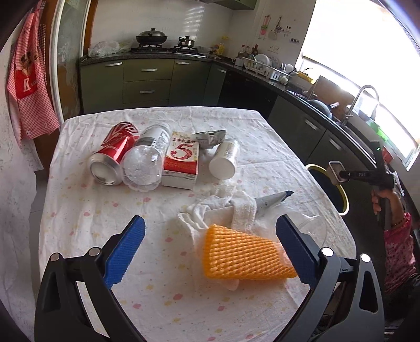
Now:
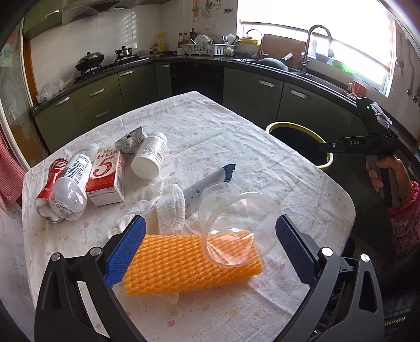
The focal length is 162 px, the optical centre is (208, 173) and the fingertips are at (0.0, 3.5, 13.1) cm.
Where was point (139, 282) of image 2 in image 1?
[219, 267]
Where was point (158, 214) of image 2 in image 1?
[235, 212]
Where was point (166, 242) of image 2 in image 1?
[244, 238]
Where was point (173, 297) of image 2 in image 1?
[231, 284]
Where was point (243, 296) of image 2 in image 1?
[278, 293]
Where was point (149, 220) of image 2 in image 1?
[225, 215]
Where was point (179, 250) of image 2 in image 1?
[255, 246]
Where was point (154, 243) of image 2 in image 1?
[234, 236]
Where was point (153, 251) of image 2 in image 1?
[235, 242]
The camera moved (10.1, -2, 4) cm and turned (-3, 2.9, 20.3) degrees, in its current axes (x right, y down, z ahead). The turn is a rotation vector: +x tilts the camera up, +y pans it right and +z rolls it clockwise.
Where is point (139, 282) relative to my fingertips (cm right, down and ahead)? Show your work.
Match in image 1: (219, 267)
Lens distortion: too large to triangulate
Estimated depth: about 11.2 cm
Right of the camera: about -6.2 cm
Down from the camera: about 9.8 cm
Offset = (right, down, depth) - fingertips = (-6.2, 9.8, 11.2) - (0.0, 3.5, 13.1) = (-6.2, 6.3, -1.9) cm
Between the fingers? no
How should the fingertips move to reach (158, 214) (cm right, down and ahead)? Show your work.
Match in image 1: (235, 212)
Lens distortion: small
With the camera's turn undone = (235, 212) rotated by (3, -2.9, -20.3) degrees = (237, 193)
Shift in x = 237 - 158 = 79 px
Pixels from centre = 237 - 208 = 29 px
Depth = (focal length * move right - pixels from centre * move ahead) / shift = (162 * 10.1 - 29 * 4) / 79 = (1636.2 - 116) / 79 = 1520.2 / 79 = 19.2 cm
Right of the camera: about -6.2 cm
Down from the camera: about 5.1 cm
Offset = (right, down, depth) - fingertips = (-6.2, 5.1, 19.2) - (0.0, 3.5, 13.1) = (-6.2, 1.6, 6.1) cm
Between the fingers? no
